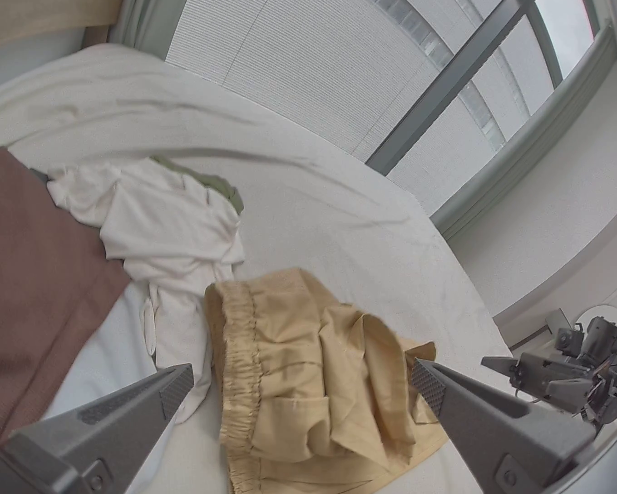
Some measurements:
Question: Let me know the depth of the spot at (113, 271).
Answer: Approximately 18.3 centimetres.

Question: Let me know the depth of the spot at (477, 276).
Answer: Approximately 170.3 centimetres.

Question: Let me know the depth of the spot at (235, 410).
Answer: Approximately 15.4 centimetres.

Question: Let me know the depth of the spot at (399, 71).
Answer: Approximately 107.8 centimetres.

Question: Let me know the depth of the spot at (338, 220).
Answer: Approximately 59.0 centimetres.

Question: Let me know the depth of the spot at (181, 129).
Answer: Approximately 45.0 centimetres.

